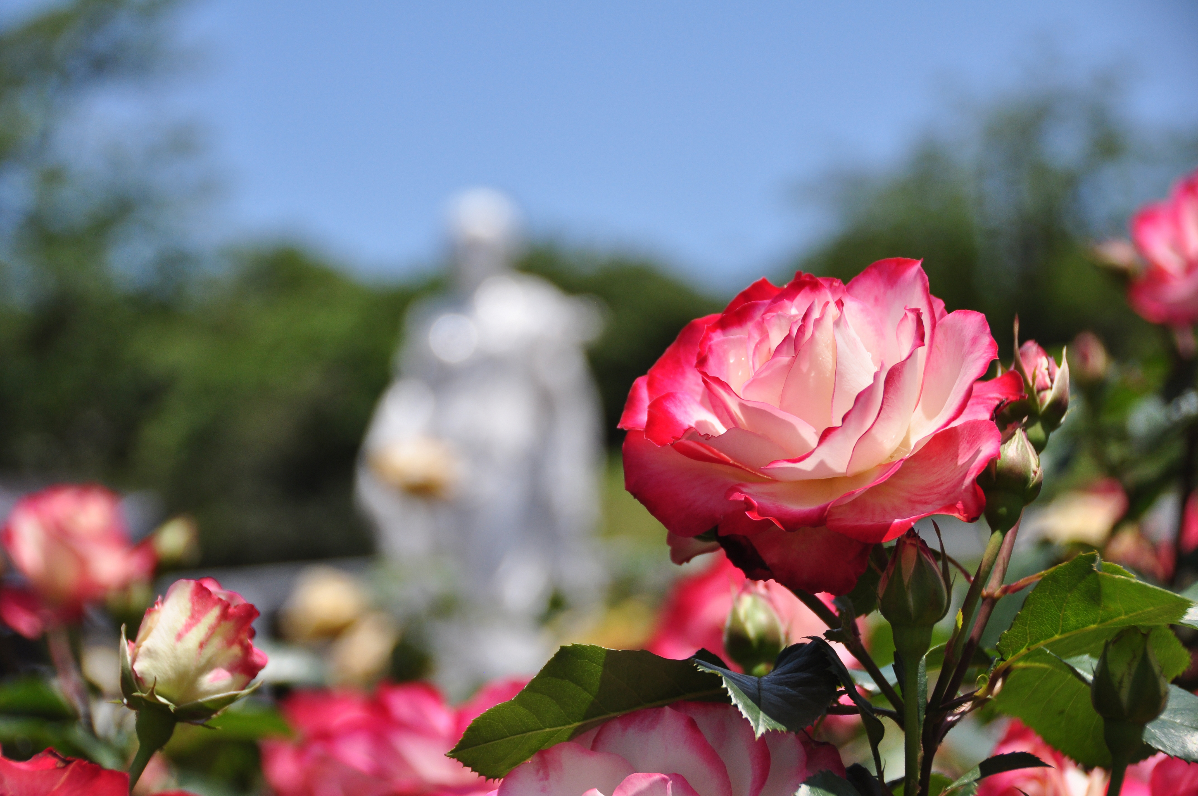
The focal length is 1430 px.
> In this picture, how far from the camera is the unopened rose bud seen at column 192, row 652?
Around 15.1 in.
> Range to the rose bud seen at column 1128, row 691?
13.4 in from the camera.
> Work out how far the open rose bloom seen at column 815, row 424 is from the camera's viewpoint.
Looks like 13.7 in.
